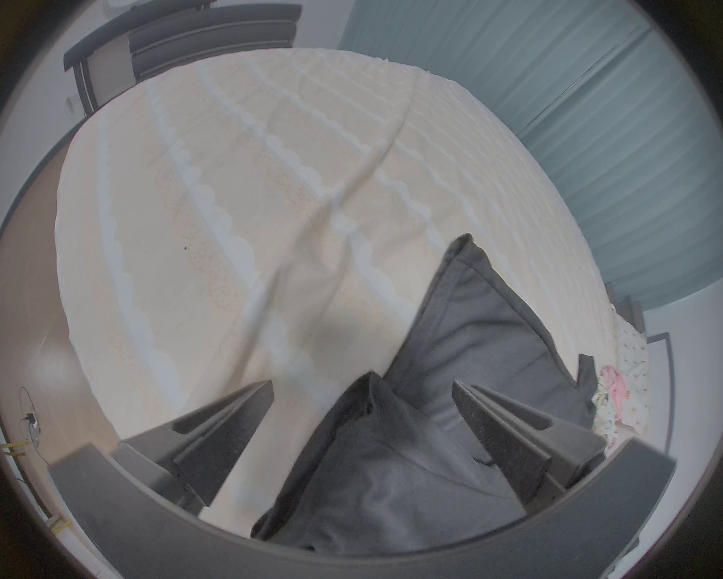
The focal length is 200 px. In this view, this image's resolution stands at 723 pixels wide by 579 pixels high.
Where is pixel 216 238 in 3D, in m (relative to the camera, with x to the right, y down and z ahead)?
(-0.090, -0.032, 0.104)

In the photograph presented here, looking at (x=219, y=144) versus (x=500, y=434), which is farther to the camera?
(x=219, y=144)

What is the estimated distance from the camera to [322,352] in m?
0.111

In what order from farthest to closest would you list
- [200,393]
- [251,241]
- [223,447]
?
[251,241]
[200,393]
[223,447]

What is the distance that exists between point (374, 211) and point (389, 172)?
0.202ft

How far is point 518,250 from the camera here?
0.231 m

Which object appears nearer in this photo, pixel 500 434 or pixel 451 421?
pixel 500 434

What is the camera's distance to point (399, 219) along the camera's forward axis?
0.511 feet

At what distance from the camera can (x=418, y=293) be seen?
0.146 m

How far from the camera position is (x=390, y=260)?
5.68 inches

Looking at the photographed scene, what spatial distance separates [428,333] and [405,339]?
0.018 meters

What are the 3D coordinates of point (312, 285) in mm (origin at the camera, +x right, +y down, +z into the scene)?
(-27, -2, 110)

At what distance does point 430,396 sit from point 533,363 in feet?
0.534

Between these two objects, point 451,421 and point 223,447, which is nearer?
point 223,447

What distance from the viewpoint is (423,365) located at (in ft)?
0.413

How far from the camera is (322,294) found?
0.374ft

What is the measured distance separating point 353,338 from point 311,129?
0.204 m

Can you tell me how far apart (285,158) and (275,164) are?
12mm

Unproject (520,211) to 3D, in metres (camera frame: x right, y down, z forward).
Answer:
(0.295, -0.144, 0.282)

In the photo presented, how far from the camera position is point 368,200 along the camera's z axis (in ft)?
0.487

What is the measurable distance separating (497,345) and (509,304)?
0.052 metres

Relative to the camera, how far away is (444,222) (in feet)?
0.590

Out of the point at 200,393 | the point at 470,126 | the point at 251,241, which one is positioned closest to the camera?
the point at 200,393
